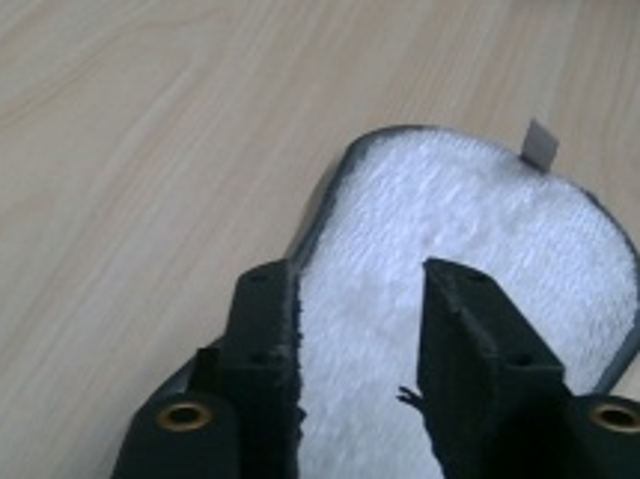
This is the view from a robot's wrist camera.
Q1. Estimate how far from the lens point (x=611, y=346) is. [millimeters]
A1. About 173 mm

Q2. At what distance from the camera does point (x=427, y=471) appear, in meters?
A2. About 0.140 m

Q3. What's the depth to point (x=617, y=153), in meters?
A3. About 0.238 m

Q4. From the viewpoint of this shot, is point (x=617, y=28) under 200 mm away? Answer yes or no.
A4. No

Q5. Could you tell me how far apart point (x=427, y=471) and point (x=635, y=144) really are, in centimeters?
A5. About 16.3 cm

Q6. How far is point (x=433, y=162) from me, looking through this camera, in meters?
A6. About 0.193 m

